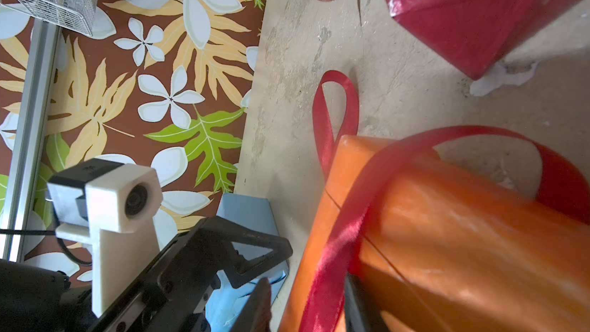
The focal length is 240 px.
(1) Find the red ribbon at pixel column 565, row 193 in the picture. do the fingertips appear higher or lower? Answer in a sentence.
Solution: The fingertips are lower in the picture.
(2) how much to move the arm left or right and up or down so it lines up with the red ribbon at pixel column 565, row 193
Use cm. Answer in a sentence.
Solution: That's 11.0 centimeters right and 2.8 centimeters up.
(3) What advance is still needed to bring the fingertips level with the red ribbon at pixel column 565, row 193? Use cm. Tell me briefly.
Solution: The red ribbon at pixel column 565, row 193: 2.3 centimeters.
